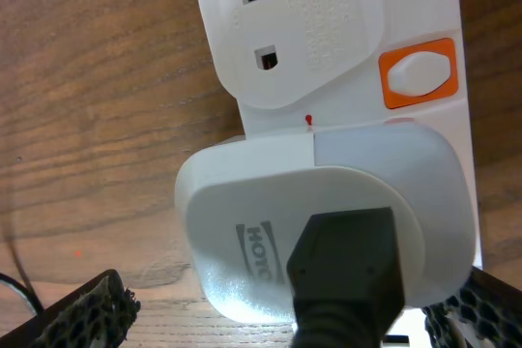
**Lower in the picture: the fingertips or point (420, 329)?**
point (420, 329)

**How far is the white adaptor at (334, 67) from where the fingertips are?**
about 68 millimeters

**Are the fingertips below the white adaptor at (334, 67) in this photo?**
yes

